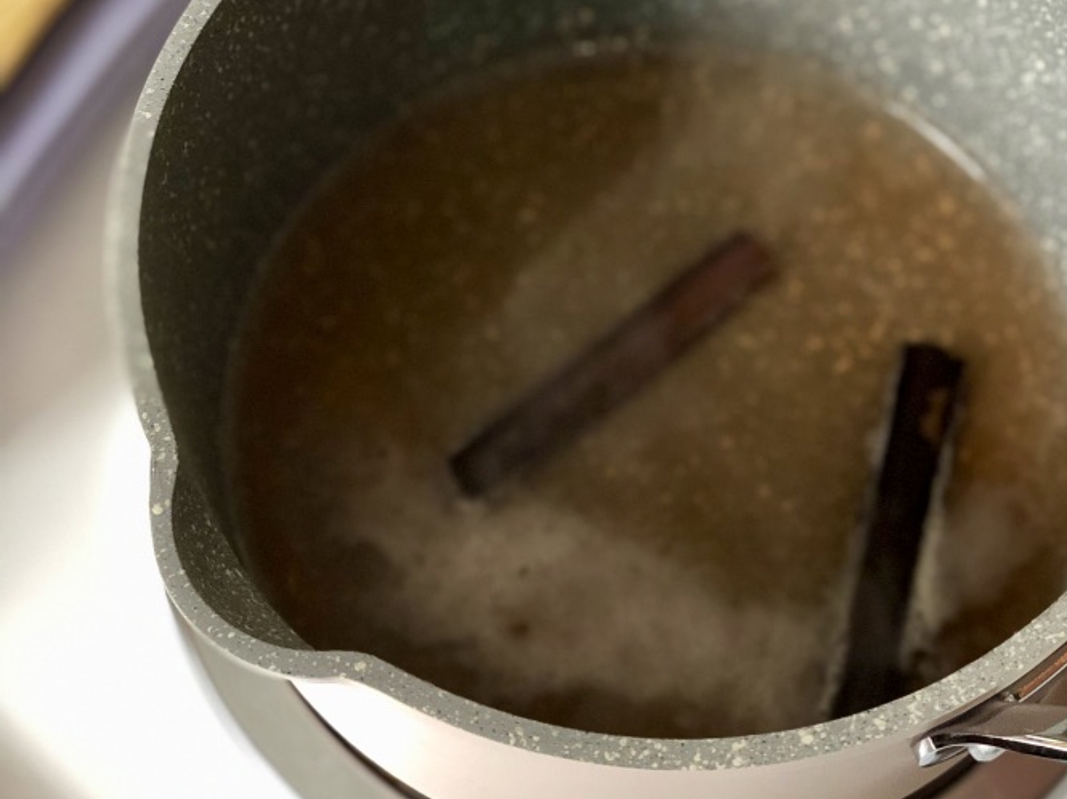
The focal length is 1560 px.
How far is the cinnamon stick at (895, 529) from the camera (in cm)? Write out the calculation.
Opposite edges: (937, 345), (862, 711)
True size ≈ 10.1 cm
Apparent size = √((937 − 862)² + (711 − 345)²) = 374 px
Distance from the camera = focal length × true size / apparent size = 1560 × 10.1 / 374 = 42.1 cm
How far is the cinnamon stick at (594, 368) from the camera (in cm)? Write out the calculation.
Opposite edges: (459, 488), (772, 247)
True size ≈ 11.5 cm
Apparent size = √((772 − 459)² + (488 − 247)²) = 395 px
Distance from the camera = focal length × true size / apparent size = 1560 × 11.5 / 395 = 45.4 cm
